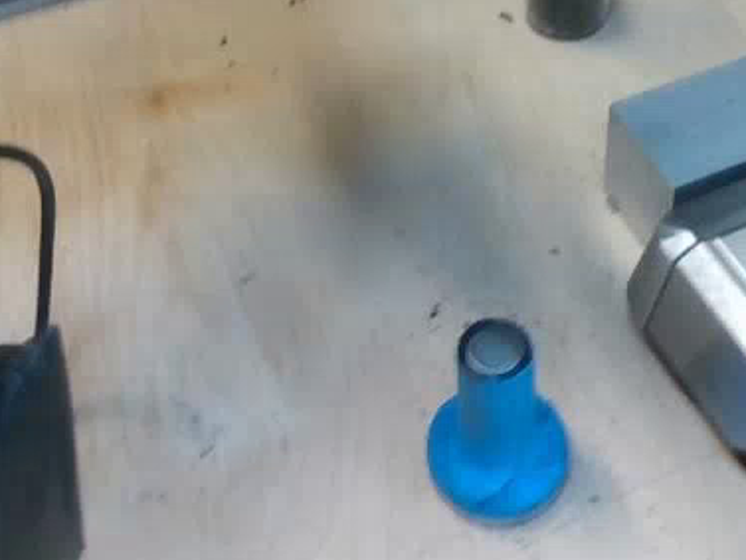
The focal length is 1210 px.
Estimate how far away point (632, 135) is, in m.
0.47
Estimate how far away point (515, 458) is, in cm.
40.4
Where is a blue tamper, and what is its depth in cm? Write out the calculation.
Location: (497, 440)
Opposite edges: (434, 421), (559, 421)
Span in the image = 559 − 434 = 125 px
Physical span ≈ 4.4 cm
Distance = focal length × physical span ÷ span in the image = 1210 × 4.4 ÷ 125 = 42.6 cm
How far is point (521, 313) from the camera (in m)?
0.48
